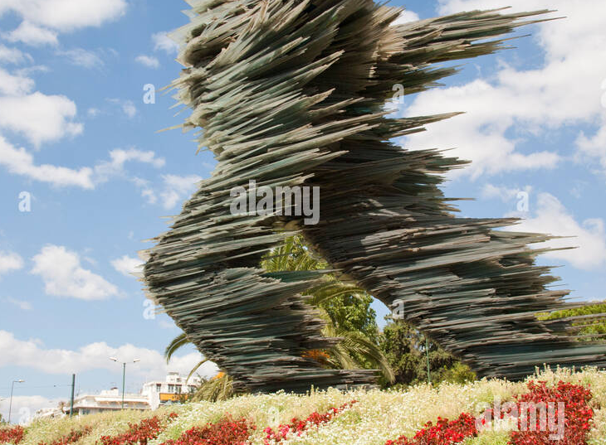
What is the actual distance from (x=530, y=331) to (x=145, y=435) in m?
7.00

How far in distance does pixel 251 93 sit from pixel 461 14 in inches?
206

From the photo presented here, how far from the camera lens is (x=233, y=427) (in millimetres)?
9891

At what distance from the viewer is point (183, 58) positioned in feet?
49.7

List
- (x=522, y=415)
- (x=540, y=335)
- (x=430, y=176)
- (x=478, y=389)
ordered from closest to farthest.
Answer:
1. (x=522, y=415)
2. (x=478, y=389)
3. (x=540, y=335)
4. (x=430, y=176)

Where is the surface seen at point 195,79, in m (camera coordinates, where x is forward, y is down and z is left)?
(14.84, -3.26, 2.47)

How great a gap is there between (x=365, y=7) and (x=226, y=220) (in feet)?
16.8

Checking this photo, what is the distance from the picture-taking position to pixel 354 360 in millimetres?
24704

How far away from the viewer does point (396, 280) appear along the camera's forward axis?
12.3 m

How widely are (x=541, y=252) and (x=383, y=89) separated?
5.16 meters

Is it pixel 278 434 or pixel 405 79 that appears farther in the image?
pixel 405 79

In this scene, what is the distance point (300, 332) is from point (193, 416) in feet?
8.53

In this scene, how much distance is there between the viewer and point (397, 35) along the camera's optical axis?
48.5 feet

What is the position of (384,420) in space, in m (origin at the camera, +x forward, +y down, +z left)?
(9.05, 2.77, -1.14)

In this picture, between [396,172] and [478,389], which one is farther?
[396,172]

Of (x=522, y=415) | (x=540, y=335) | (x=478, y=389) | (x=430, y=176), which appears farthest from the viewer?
(x=430, y=176)

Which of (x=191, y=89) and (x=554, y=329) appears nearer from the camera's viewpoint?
(x=554, y=329)

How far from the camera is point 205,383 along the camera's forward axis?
23.8m

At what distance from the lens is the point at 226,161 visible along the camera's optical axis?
13235 millimetres

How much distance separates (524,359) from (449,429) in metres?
4.03

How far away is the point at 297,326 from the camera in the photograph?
487 inches

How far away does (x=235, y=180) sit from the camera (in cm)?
1269

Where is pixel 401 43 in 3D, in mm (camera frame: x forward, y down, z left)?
(14558, -3955, -2157)
